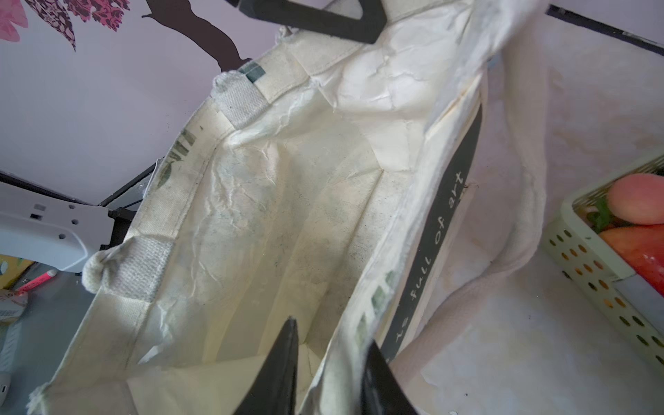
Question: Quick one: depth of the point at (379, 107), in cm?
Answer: In this image, the depth of the point at (379, 107) is roughly 17.9 centimetres.

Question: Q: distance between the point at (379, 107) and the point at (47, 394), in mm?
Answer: The point at (47, 394) lies at a distance from the point at (379, 107) of about 256 millimetres.

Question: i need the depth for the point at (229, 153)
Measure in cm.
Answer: From the lens, the point at (229, 153) is about 18.9 centimetres away.

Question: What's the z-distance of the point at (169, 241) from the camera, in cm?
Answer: From where the picture was taken, the point at (169, 241) is about 16.9 centimetres away.

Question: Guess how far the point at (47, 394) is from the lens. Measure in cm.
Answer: The range from the camera to the point at (47, 394) is 12.3 centimetres.

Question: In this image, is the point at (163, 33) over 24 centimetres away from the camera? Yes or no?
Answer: yes

